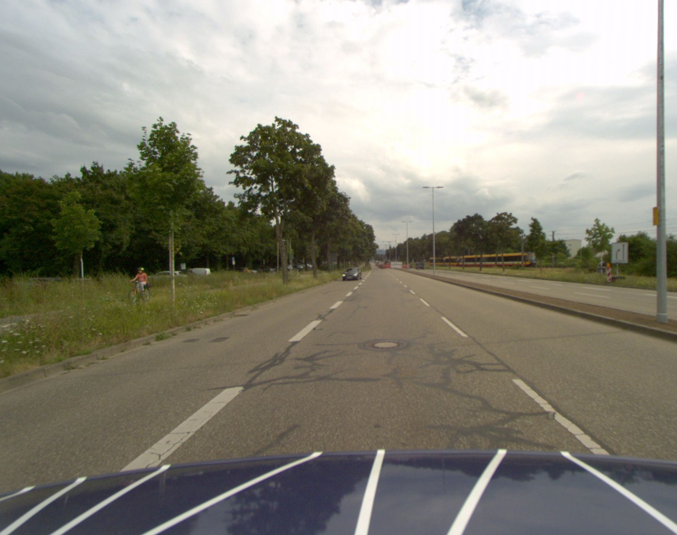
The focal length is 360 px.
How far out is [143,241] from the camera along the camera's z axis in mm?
45420

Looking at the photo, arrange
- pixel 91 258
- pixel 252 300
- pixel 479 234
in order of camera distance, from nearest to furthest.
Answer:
pixel 252 300
pixel 91 258
pixel 479 234

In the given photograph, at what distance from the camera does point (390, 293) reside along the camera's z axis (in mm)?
23047

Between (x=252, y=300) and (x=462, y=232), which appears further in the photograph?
(x=462, y=232)

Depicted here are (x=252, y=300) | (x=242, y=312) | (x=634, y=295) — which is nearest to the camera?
(x=242, y=312)

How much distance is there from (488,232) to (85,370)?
62.3 meters

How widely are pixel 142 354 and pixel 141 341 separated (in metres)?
0.73

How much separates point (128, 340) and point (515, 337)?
8.79m

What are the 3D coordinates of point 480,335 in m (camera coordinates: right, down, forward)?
(3.54, 1.67, 8.42)

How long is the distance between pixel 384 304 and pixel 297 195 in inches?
672

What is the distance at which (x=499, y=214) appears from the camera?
50.5 meters

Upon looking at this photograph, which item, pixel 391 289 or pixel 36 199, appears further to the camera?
pixel 36 199

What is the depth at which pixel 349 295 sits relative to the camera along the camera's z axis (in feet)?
67.9

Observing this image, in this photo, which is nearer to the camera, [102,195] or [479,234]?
[102,195]

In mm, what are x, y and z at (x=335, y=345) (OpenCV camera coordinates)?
(-1, 1674, 7787)

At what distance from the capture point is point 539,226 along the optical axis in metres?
39.5

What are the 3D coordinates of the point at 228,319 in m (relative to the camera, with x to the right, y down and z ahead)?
(-3.61, 1.74, 12.64)

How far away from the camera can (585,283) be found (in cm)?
2863

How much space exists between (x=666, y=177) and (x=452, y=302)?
10.1 metres

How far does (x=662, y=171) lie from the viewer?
22.3 ft

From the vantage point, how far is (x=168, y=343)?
30.1ft

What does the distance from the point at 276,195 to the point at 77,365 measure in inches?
750

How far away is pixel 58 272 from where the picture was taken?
40390 mm
